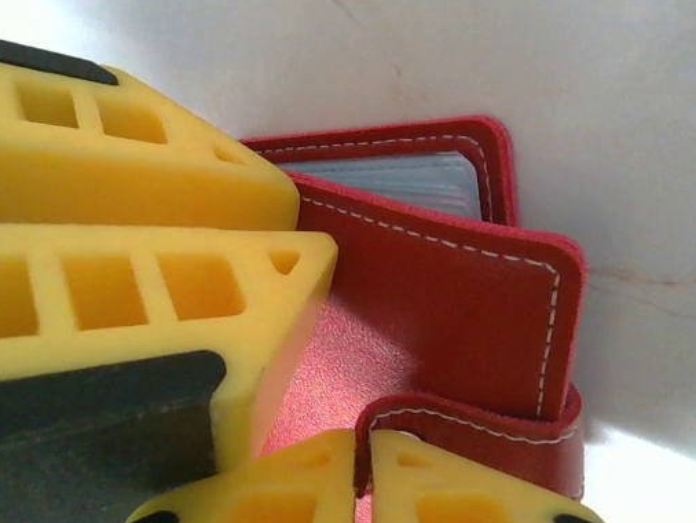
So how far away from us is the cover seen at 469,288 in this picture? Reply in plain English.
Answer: Maybe 3.2 in.
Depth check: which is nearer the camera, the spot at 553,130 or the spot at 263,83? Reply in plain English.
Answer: The spot at 553,130 is closer to the camera.
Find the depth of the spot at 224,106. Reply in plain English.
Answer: Looks like 4.7 in.
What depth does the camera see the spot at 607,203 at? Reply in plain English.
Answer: Approximately 3.2 in.
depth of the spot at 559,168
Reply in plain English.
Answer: The camera is 3.3 in from the spot at 559,168.
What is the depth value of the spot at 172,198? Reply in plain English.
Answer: That's 3.3 in.
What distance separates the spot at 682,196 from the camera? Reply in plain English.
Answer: 2.9 in.
